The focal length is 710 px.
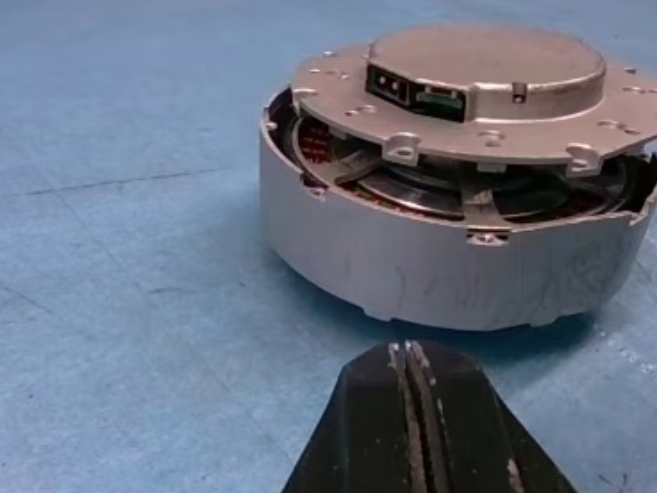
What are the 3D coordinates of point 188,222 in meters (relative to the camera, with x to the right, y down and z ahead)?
(-0.036, -0.006, 0.185)

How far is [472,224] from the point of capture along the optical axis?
13.6 cm

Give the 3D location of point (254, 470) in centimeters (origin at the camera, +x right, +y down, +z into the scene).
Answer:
(-1.3, 3.8, 11.9)

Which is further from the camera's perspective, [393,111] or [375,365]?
[393,111]

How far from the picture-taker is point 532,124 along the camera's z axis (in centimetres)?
14.2

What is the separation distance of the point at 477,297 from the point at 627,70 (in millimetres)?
72

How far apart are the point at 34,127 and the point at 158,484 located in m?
0.15

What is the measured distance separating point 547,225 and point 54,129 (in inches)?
6.20

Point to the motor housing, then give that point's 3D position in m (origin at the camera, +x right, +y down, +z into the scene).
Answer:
[427, 258], at (0.019, 0.002, 0.138)

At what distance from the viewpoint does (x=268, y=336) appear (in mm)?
150

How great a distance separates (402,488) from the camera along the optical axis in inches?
2.62

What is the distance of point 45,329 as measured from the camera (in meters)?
0.14

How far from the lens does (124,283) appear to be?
6.31 inches

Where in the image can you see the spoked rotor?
[472, 195]

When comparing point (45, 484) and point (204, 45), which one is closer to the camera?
point (45, 484)

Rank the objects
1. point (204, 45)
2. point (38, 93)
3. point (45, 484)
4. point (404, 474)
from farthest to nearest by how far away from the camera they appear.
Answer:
point (204, 45), point (38, 93), point (45, 484), point (404, 474)

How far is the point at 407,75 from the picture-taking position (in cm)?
14.5

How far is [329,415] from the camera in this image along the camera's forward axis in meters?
0.08

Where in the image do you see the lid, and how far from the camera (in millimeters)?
(488, 86), 141 millimeters
